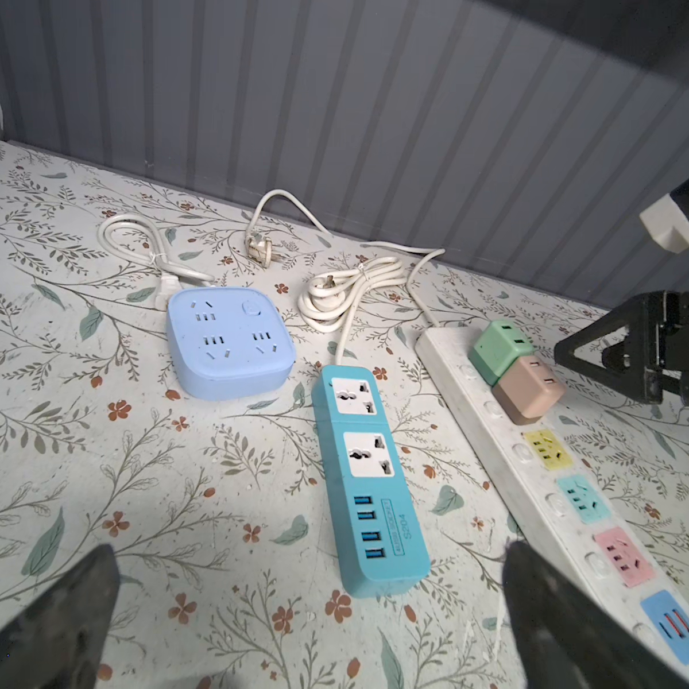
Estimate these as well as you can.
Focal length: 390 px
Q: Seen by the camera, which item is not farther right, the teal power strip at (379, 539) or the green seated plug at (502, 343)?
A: The teal power strip.
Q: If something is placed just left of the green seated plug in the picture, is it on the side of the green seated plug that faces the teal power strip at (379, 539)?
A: Yes.
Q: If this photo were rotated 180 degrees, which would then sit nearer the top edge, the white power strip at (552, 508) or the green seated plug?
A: The white power strip.
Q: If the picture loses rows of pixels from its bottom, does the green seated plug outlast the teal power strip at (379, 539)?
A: Yes.
